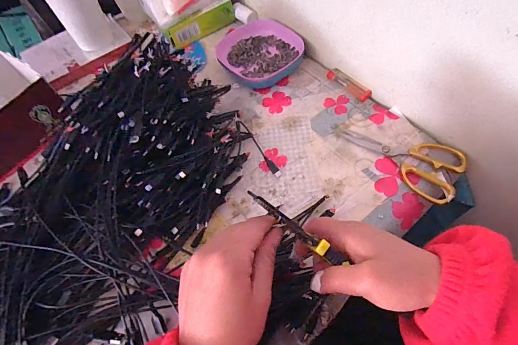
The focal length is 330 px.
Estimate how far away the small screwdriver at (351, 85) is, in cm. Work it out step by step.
Edges: (329, 70), (369, 98)
Actual size across the view: about 8.3 cm
Size in the image = sqrt((369 - 329)^2 + (98 - 70)^2) = 49 px
Distance = focal length * actual size / size in the image = 330 * 8.3 / 49 = 55.9 cm
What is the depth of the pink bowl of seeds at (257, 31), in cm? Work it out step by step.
Edges: (230, 74), (295, 31)
Actual size across the view: about 14.2 cm
Size in the image = sqrt((295 - 230)^2 + (74 - 31)^2) = 78 px
Distance = focal length * actual size / size in the image = 330 * 14.2 / 78 = 60.1 cm
